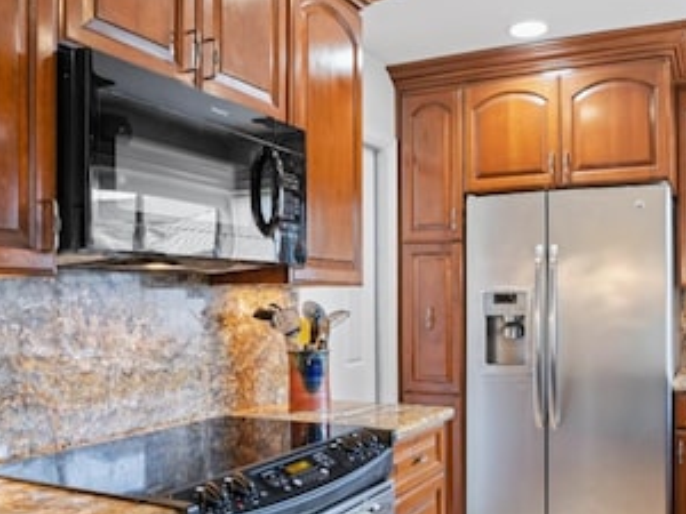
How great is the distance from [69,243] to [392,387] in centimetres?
231

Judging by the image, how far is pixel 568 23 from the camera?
9.66 ft

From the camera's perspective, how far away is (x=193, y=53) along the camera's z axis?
6.00 ft

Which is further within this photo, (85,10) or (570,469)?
(570,469)

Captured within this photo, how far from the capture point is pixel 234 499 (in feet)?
4.67

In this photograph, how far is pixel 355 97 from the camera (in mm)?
2503

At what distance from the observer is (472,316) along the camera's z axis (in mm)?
3236

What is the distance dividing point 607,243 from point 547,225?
0.28m

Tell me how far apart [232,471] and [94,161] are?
698mm

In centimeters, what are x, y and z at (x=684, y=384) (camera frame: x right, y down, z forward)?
(149, 56, 289)

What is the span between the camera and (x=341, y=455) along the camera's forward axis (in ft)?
5.79

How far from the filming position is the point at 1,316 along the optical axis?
5.65 feet

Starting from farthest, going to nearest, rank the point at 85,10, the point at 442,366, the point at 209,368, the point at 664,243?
1. the point at 442,366
2. the point at 664,243
3. the point at 209,368
4. the point at 85,10

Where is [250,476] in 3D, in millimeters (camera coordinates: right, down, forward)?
(-190, 465, 1498)

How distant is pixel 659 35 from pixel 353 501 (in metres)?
2.33

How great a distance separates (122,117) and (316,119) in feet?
2.75

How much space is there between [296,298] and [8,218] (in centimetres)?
140

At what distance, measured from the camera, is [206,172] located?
5.85ft

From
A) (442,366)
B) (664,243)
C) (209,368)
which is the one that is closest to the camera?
(209,368)

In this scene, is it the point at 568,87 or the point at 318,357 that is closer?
the point at 318,357

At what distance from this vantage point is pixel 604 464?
2921mm

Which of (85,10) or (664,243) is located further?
(664,243)

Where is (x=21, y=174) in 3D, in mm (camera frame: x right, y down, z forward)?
(-601, -153, 1428)
